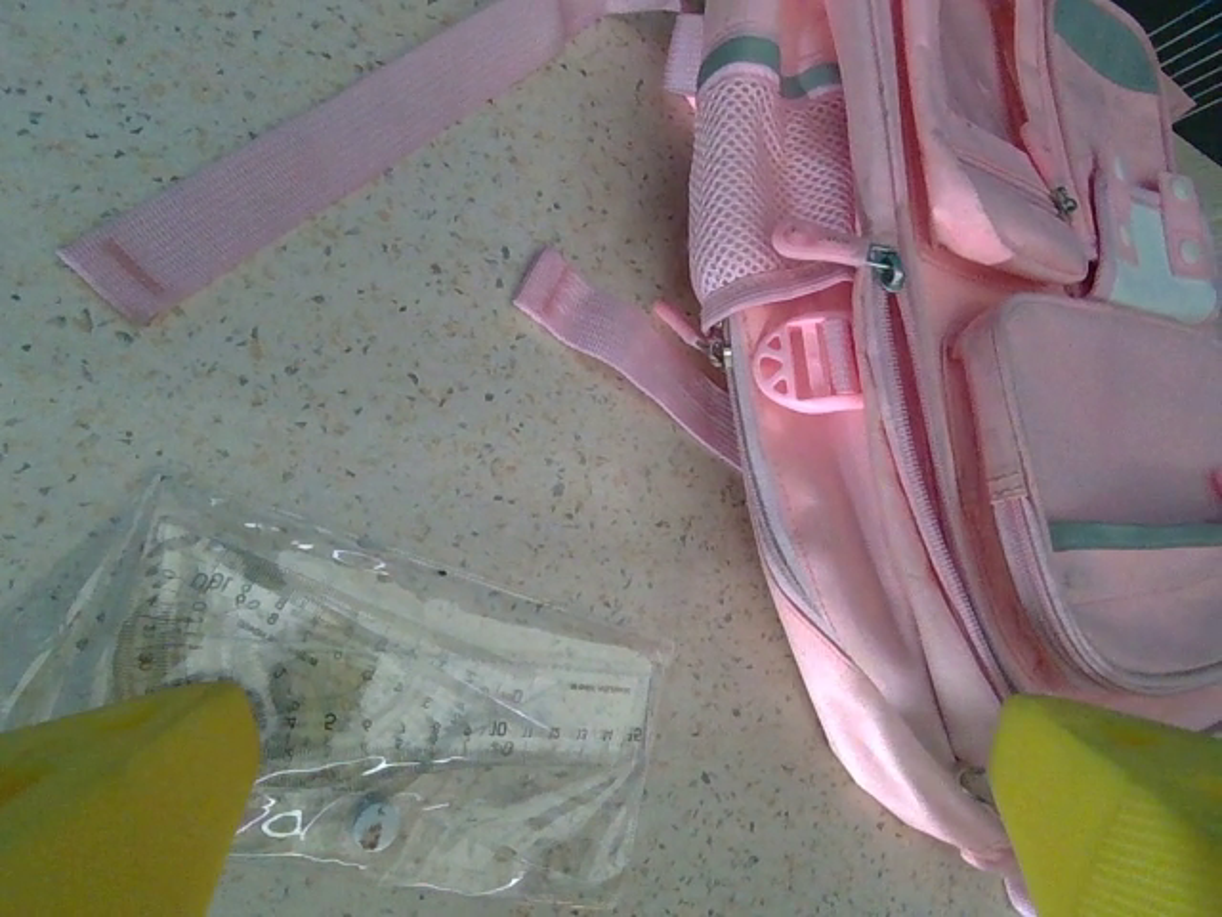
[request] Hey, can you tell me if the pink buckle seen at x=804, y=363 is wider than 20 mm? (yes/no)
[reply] Yes.
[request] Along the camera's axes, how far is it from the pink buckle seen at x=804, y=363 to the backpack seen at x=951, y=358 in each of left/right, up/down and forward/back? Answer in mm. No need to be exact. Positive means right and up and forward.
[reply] [+59, +5, +20]
